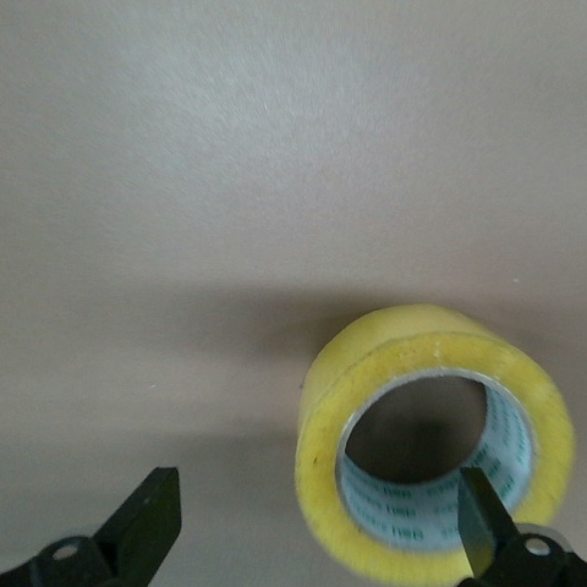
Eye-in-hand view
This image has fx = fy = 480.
Prompt: Align with the tape near (390, 531): left or right?
Response: right

Prompt: Would the tape near (390, 531) remain out ahead of the end effector after it moves 0.8 cm forward?
Response: yep

